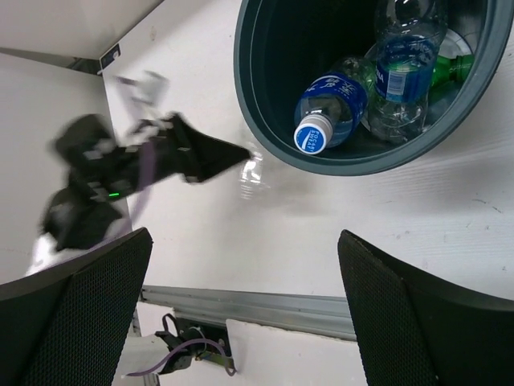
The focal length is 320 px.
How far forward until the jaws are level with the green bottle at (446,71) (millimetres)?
about 295mm

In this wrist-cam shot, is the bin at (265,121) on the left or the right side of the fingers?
right

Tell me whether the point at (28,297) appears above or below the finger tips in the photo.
below

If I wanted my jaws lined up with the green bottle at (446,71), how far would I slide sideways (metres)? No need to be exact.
0.24m right

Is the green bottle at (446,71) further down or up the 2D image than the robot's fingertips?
up

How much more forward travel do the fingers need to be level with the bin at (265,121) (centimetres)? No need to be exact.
about 18cm

